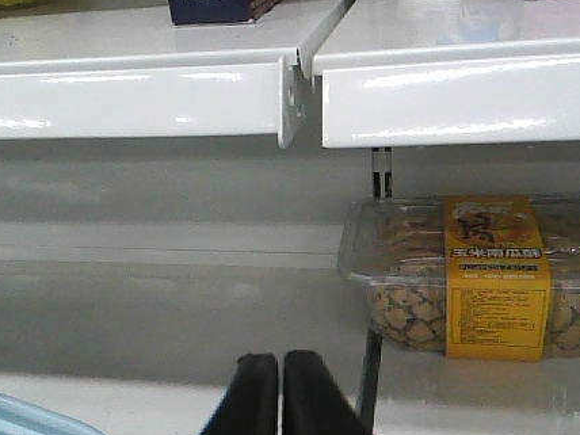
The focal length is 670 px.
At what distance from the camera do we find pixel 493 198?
616mm

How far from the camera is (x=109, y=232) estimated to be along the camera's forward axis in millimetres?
745

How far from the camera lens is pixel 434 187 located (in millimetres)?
647

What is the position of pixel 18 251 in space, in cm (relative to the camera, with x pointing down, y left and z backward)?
(4.0, 32.0, -78.5)

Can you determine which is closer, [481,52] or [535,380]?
[481,52]

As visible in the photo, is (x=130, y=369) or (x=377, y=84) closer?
(x=377, y=84)

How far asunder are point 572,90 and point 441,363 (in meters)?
0.350

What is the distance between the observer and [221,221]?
70.9cm

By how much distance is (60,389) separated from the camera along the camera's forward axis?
0.564 metres

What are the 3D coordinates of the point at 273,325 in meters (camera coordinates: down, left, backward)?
(0.101, 0.014, -0.616)

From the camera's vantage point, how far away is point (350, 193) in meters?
0.666

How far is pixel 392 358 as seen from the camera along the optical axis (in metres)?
0.548

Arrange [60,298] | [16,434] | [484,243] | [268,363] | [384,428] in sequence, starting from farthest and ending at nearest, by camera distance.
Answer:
[60,298]
[484,243]
[384,428]
[16,434]
[268,363]

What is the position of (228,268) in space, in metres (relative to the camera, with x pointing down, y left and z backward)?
(0.056, 0.065, -0.720)

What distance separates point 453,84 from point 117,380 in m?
0.430

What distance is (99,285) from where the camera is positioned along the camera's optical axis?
0.717 m

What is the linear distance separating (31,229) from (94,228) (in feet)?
0.266

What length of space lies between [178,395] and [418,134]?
372mm

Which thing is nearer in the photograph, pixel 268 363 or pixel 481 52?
pixel 268 363

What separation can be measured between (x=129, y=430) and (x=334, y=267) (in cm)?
28.0

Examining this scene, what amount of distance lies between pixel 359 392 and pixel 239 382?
435 mm

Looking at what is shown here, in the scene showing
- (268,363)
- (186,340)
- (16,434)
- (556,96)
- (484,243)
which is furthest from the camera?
(186,340)

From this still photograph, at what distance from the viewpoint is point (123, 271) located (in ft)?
2.422
